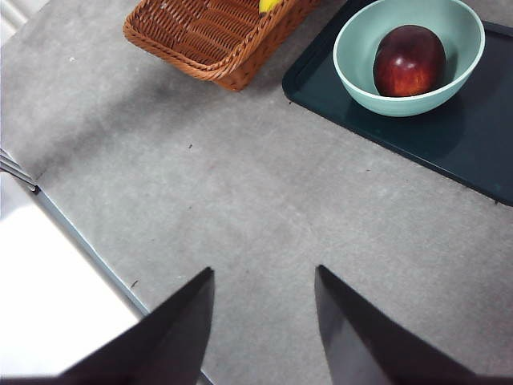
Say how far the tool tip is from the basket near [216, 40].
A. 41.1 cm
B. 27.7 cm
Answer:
A
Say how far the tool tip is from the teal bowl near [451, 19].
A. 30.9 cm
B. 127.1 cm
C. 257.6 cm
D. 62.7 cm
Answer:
A
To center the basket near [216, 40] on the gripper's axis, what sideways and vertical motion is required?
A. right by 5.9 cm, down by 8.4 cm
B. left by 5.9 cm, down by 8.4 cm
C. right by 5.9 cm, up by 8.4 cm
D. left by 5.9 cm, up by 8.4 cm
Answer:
D
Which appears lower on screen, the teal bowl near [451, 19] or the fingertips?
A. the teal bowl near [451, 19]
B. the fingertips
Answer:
B
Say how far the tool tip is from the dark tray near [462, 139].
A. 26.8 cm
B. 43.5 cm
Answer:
A
